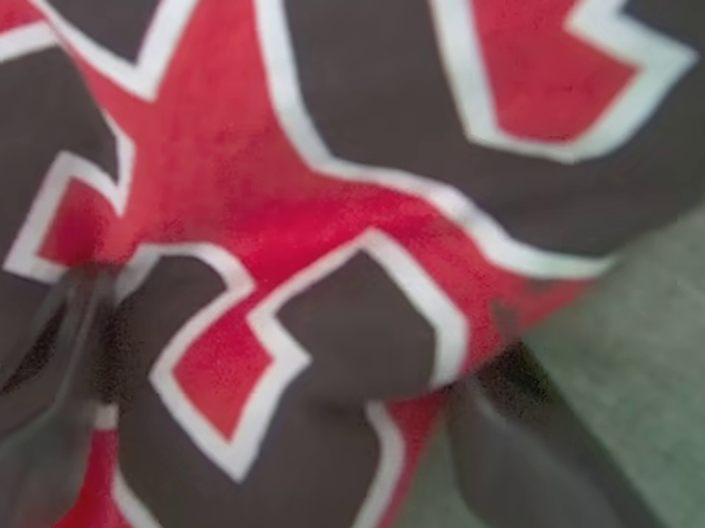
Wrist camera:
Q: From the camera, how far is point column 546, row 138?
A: about 0.075 m
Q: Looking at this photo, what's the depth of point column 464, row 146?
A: about 0.078 m
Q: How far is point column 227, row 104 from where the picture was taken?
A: about 0.084 m
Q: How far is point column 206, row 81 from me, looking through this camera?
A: about 0.084 m
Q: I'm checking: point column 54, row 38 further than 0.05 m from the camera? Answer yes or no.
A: yes
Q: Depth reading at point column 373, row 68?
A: about 0.077 m
